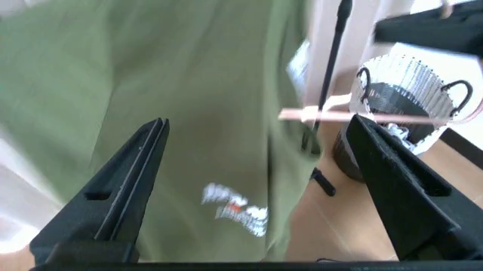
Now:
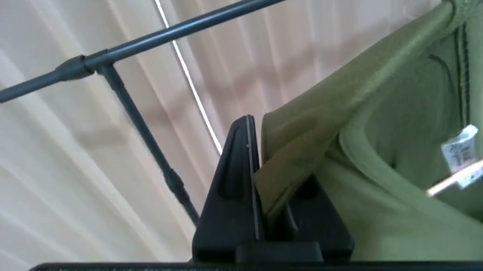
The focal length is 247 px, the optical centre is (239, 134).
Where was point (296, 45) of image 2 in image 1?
out of view
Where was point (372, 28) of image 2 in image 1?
out of view
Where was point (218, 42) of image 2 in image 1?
out of view
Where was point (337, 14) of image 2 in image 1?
out of view
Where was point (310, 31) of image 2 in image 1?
out of view
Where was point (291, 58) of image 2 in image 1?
out of view
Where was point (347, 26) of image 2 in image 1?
out of view
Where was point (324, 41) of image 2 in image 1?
out of view
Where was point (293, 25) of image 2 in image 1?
out of view
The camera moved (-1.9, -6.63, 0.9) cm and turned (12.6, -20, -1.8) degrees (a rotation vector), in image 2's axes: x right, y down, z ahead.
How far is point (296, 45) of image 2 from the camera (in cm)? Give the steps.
In image 1: out of view, so can't triangulate
Estimated depth ≈ 66.2 cm
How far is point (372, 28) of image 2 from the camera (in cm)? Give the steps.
In image 1: out of view, so can't triangulate
Estimated depth ≈ 67.8 cm
